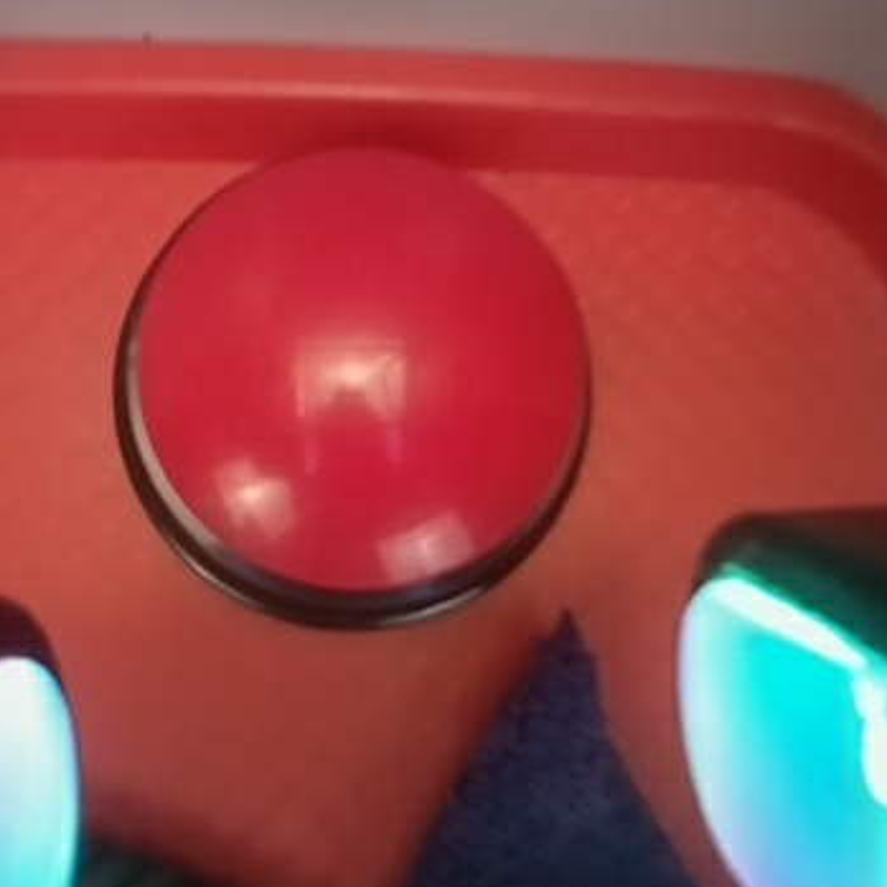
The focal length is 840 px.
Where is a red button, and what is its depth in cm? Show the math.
Position in the image: (357, 392)
Opposite edges: (120, 387), (585, 387)
Apparent size = 585 - 120 = 465 px
True size ~ 7.4 cm
Distance from the camera = focal length * true size / apparent size = 840 * 7.4 / 465 = 13.4 cm
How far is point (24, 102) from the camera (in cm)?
16.0
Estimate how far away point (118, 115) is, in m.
0.162
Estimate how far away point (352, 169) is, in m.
0.134
